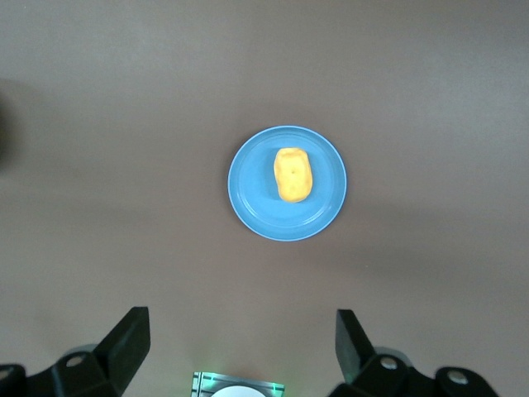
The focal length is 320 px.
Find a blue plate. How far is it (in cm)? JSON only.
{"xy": [278, 219], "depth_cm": 56.8}
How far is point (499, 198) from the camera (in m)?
0.552
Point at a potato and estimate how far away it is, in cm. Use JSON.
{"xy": [293, 173], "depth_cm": 49.8}
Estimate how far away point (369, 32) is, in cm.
48.9
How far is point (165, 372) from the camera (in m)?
0.677
